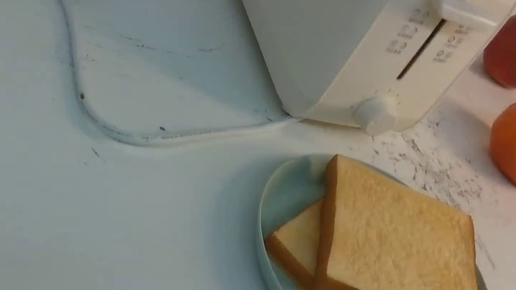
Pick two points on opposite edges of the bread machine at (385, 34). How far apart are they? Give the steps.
Real size ≈ 18.0 cm
Edges: (255, 34), (493, 34)
Apparent size = 493 − 255 = 238 px
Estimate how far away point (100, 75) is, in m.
0.466
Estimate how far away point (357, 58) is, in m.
0.450
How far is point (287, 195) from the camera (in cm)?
46.3
